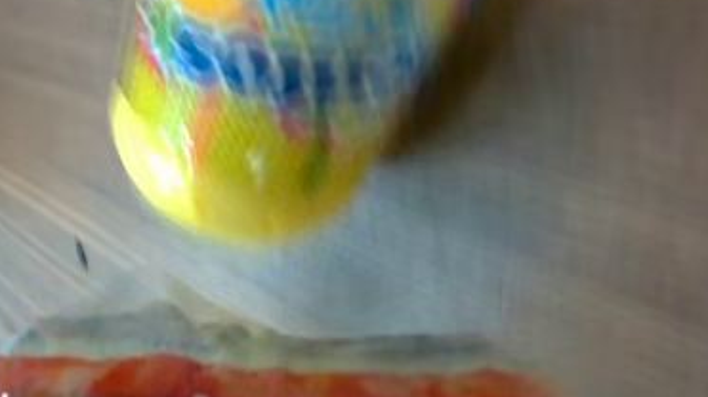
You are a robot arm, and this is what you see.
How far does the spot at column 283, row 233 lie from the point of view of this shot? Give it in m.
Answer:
Maybe 0.123 meters.
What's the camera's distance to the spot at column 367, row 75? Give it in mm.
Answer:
It's about 105 millimeters away.
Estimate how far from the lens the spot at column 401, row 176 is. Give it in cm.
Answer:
Estimated at 15.3 centimeters.
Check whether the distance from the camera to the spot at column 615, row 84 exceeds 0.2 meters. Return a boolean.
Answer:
False
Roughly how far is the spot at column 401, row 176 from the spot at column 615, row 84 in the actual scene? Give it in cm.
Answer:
Estimated: 4.9 centimeters.
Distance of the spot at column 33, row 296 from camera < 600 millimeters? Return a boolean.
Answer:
True
